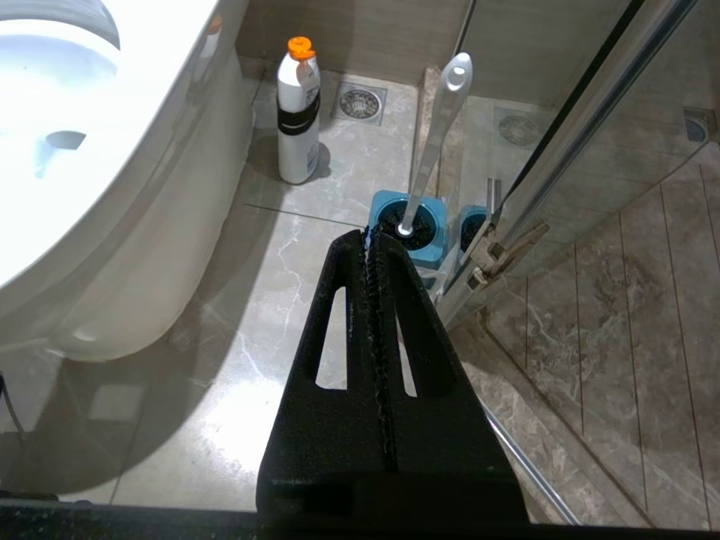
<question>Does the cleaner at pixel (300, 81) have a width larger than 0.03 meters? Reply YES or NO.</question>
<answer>YES</answer>
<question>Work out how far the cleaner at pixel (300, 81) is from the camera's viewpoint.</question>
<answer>66.6 centimeters</answer>
